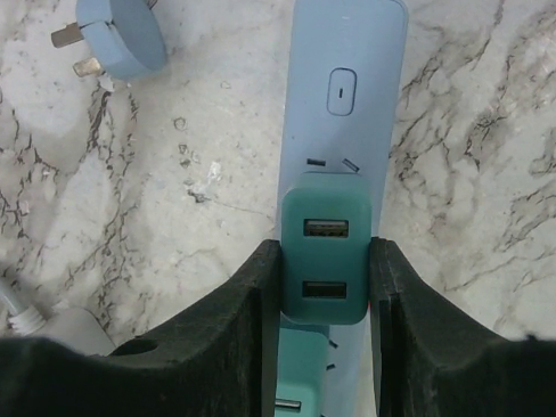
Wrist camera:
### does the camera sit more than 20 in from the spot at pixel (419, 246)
no

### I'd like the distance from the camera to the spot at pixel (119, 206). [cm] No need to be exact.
Approximately 26 cm.

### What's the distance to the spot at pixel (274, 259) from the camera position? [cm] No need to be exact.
Its depth is about 13 cm.

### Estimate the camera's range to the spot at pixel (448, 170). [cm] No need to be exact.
Maybe 22 cm.

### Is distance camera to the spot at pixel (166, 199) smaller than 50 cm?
yes

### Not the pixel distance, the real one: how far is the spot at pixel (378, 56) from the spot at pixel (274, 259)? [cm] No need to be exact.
Around 10 cm.

